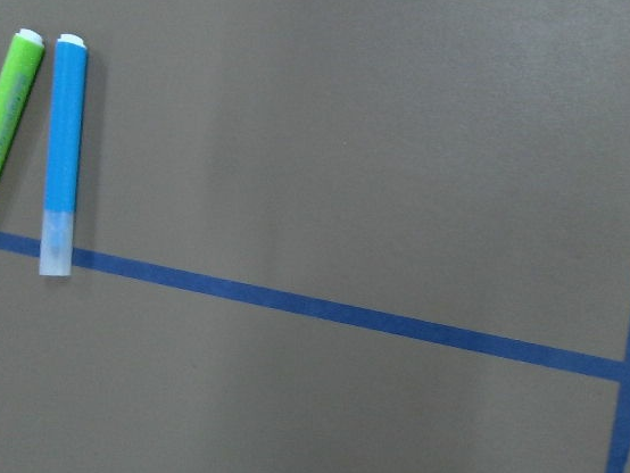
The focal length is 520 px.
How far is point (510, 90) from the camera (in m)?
0.27
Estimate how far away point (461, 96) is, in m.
0.27
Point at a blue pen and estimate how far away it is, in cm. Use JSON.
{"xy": [69, 67], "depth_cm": 28.9}
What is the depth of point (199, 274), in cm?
28.5
